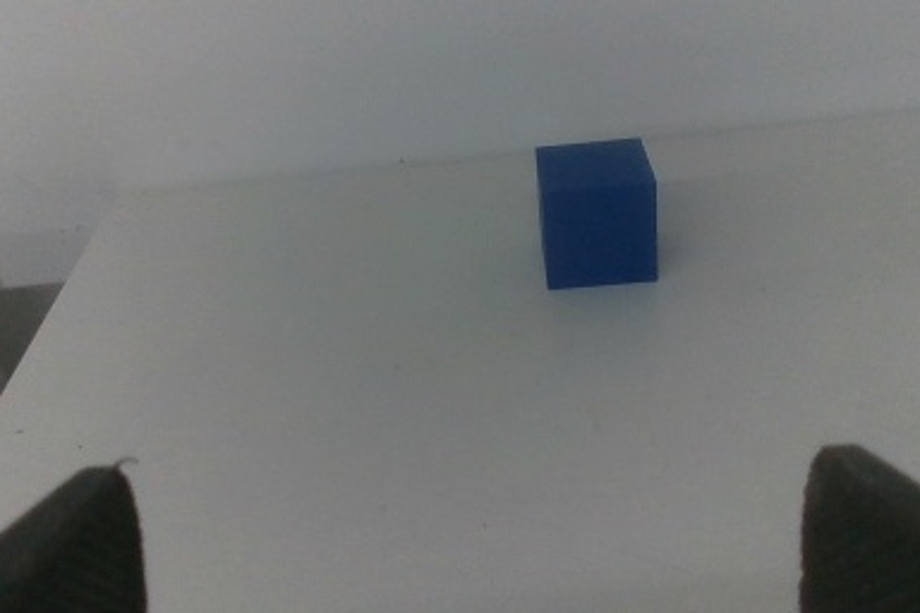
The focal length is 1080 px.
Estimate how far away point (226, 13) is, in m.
0.613
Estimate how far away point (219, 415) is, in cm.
46.2
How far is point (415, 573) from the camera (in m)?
0.371
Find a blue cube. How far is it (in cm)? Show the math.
Position in the image: (592, 175)
Edge pixels: (593, 144), (605, 283)
Apparent size = √((605 - 593)² + (283 - 144)²) = 140 px
Physical size ≈ 6.6 cm
Depth = focal length × physical size / apparent size = 1080 × 6.6 / 140 = 50.9 cm
